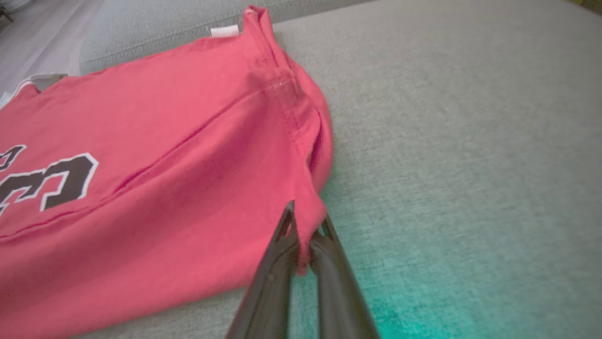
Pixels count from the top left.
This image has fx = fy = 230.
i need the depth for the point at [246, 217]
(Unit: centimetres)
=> 10.7
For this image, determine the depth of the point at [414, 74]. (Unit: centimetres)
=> 15.1
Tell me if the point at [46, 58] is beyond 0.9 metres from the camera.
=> yep
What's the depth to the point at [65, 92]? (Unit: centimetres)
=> 20.1
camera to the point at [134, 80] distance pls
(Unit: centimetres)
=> 19.3
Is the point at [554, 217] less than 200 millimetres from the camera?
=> yep
